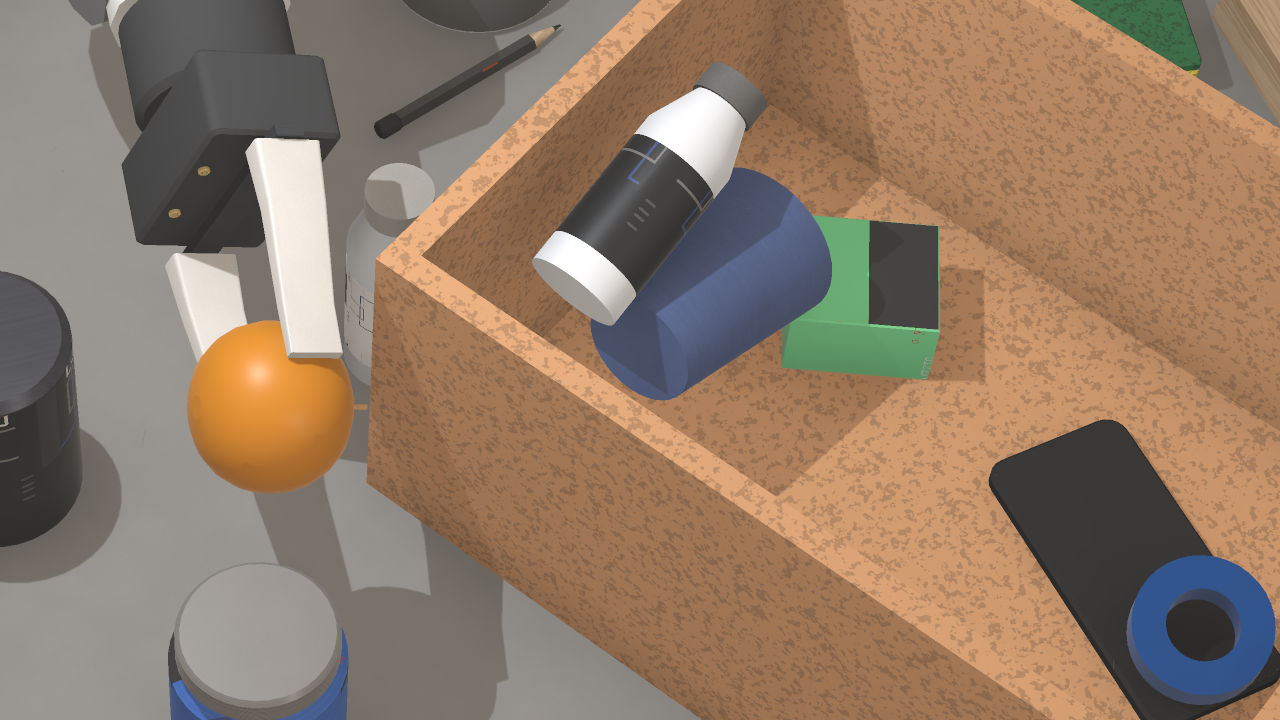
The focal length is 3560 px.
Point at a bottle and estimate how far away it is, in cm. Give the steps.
Location: (650, 195)
Edges: (566, 300), (744, 77)
Size in the image = sqrt((744 - 566)**2 + (300 - 77)**2) = 285 px
Physical size ~ 12.1 cm
Depth = focal length * physical size / size in the image = 3560 * 12.1 / 285 = 151.1 cm
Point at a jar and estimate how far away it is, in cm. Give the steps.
Location: (258, 649)
Edges: (170, 641), (345, 641)
Size in the image = 345 - 170 = 175 px
Physical size ~ 6.7 cm
Depth = focal length * physical size / size in the image = 3560 * 6.7 / 175 = 136.3 cm
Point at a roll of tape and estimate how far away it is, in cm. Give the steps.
Location: (1215, 589)
Edges: (1167, 696), (1234, 564)
Size in the image = sqrt((1234 - 1167)**2 + (696 - 564)**2) = 148 px
Physical size ~ 6.4 cm
Depth = focal length * physical size / size in the image = 3560 * 6.4 / 148 = 153.9 cm
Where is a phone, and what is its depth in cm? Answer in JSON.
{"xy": [1112, 550], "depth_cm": 157.0}
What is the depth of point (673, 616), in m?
1.472
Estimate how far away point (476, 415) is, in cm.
146.4
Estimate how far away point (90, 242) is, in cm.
162.9
